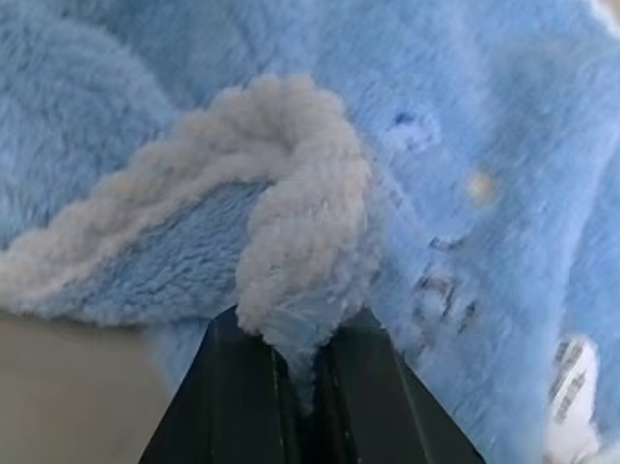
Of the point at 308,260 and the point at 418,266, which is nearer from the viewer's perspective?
the point at 308,260

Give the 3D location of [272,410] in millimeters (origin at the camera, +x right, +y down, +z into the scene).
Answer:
(-4, 17, 66)

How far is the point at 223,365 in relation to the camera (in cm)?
6.9

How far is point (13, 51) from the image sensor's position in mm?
98

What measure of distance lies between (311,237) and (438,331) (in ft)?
0.151

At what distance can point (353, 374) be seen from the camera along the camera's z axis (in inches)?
2.71

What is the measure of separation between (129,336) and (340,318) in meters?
0.043

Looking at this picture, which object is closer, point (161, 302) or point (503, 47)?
point (161, 302)

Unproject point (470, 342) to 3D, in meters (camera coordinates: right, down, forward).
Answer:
(0.024, 0.017, 0.112)

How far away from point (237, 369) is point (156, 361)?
0.038m

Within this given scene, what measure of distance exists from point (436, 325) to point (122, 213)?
5.1 centimetres

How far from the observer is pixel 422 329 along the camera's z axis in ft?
0.367

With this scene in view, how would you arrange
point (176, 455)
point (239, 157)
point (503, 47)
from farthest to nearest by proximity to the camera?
1. point (503, 47)
2. point (239, 157)
3. point (176, 455)

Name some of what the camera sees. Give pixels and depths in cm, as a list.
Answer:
- small dark printed logo (440, 306): 11.4 cm

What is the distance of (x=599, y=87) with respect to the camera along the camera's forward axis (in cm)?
13.9

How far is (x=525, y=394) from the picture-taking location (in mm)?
111

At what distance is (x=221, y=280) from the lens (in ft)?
0.307

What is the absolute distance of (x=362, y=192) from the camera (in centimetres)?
7.7
